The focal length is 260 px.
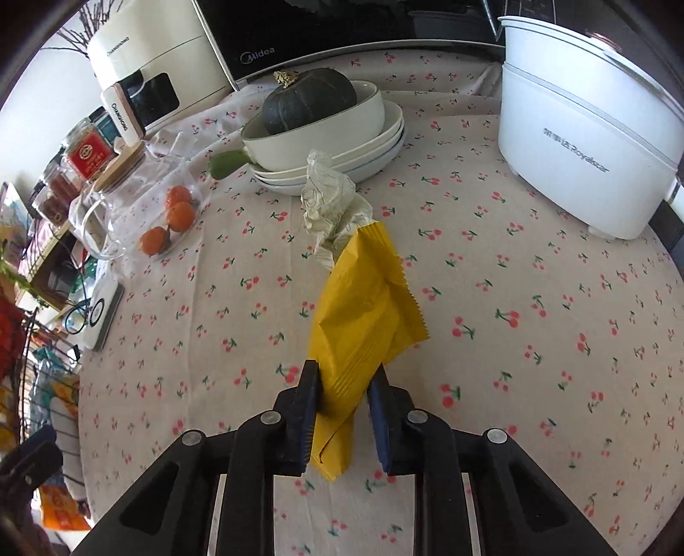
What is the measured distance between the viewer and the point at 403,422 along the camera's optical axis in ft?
0.25

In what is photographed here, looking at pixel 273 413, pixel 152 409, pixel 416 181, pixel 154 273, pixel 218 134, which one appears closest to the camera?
pixel 273 413

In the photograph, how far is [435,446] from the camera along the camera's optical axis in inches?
2.50

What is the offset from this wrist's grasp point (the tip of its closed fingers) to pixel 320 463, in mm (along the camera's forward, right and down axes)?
(-14, -13, 46)

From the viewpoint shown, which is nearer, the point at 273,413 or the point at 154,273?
the point at 273,413

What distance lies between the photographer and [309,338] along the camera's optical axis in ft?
0.58

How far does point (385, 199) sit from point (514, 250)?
0.392 ft

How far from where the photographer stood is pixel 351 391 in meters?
0.10

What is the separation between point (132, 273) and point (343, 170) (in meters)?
0.30

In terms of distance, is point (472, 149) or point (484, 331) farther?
point (472, 149)

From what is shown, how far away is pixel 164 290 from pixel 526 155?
38.9cm

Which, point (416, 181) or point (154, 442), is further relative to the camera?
point (416, 181)

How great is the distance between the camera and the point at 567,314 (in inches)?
5.44

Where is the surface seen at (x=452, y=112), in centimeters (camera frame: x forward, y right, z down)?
(28.9, 16.0, -27.7)

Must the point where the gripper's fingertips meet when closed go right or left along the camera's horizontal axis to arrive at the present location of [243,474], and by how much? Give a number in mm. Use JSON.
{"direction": "left", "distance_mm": 26}

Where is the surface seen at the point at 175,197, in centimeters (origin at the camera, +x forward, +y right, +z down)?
(28.0, -22.6, -13.8)

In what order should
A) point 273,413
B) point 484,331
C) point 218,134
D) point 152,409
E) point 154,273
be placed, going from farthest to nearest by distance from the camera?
point 218,134 → point 154,273 → point 152,409 → point 484,331 → point 273,413

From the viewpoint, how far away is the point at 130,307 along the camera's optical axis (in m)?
0.23

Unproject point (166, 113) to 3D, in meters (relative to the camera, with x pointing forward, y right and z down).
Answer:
(0.265, -0.279, -0.295)

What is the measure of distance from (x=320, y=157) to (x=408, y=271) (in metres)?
0.10

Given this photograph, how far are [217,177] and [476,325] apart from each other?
0.28m

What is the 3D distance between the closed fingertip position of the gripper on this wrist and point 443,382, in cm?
5.9

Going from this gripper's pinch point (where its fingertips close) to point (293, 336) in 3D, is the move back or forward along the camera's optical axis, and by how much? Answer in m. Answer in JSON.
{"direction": "forward", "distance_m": 0.052}

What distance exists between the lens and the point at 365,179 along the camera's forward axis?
0.24m

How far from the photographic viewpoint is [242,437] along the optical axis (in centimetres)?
6.6

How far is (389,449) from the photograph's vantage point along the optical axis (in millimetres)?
67

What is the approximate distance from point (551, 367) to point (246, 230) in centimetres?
28.3
